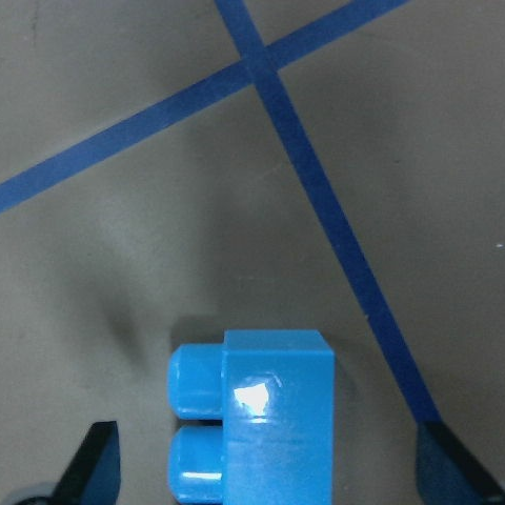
Along the gripper's own up/down axis, how far is the blue block at 268,455 from the gripper's pointing line? A rough figure will do. Don't use digits.
four millimetres down

